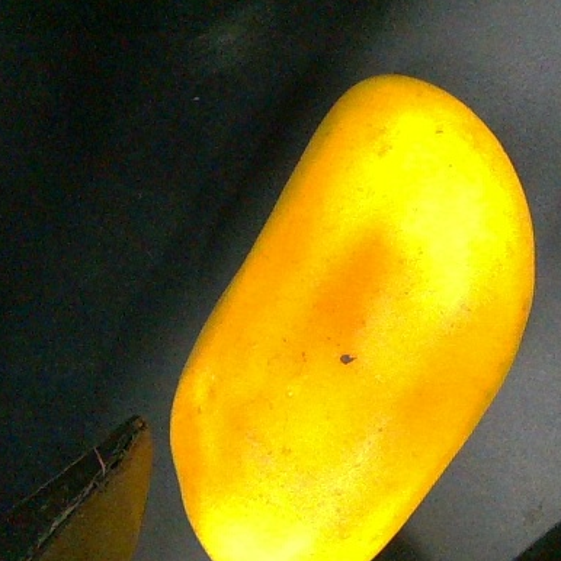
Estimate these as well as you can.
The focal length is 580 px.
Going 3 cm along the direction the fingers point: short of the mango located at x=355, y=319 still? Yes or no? no
